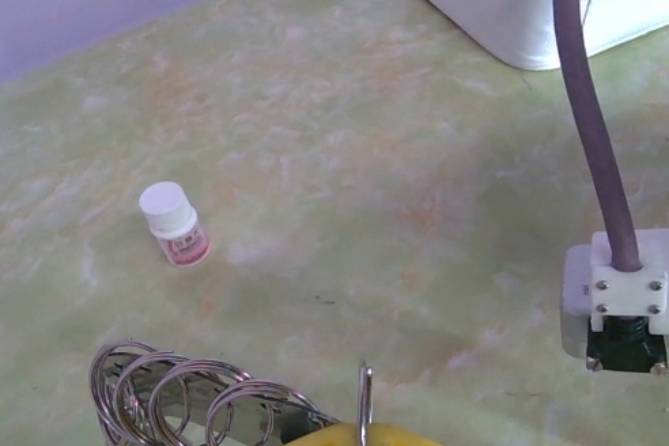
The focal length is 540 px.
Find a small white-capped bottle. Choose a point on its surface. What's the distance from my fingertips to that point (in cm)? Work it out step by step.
Where the fingertips would meet: pixel (361, 419), depth ≈ 9.5 cm
Small white-capped bottle: pixel (172, 218), depth ≈ 30.2 cm
Ahead = object depth − fingertip depth = 30.2 − 9.5 = 20.7 cm
Right of the fingertips ≈ -10.5 cm
Down from the fingertips ≈ -4.9 cm
Straight-line distance = √(ahead² + right² + down²) = √(20.7² + (-10.5)² + (-4.9)²) = 23.7 cm
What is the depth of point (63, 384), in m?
0.294
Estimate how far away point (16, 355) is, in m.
0.306
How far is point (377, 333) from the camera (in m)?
0.300
